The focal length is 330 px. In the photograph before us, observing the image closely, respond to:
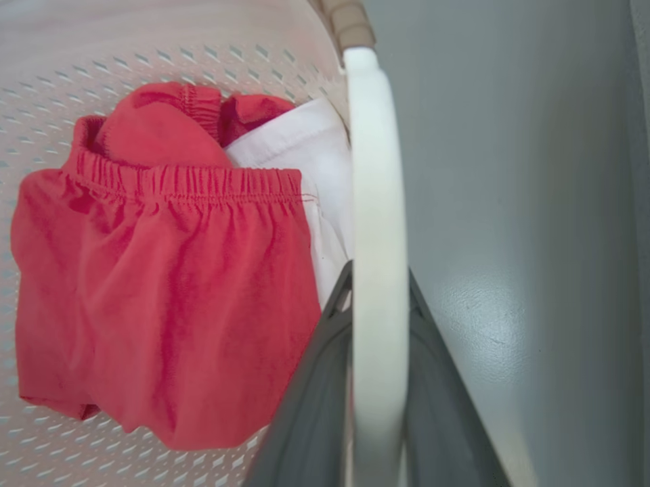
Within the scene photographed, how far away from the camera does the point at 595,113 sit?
17.5cm

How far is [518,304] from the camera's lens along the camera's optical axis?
17.9 centimetres

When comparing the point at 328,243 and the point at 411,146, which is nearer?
the point at 328,243

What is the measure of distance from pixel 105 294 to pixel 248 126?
106 millimetres

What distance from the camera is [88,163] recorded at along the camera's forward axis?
169mm

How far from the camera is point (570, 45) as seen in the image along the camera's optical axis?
18.2cm

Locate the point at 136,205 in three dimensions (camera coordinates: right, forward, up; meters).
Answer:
(-0.088, 0.166, 0.018)

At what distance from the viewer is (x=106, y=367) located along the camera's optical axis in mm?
168

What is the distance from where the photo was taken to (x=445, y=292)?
0.191 metres

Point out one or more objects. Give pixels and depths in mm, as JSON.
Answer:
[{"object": "white cloth", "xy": [308, 156], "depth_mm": 165}]

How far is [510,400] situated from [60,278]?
254 mm

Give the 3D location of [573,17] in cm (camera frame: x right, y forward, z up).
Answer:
(15.3, 18.2, 14.0)

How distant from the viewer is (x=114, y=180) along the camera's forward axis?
0.167 meters

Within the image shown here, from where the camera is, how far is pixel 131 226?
0.167 m

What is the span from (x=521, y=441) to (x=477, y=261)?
0.104 m

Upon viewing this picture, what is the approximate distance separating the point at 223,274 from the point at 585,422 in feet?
0.679
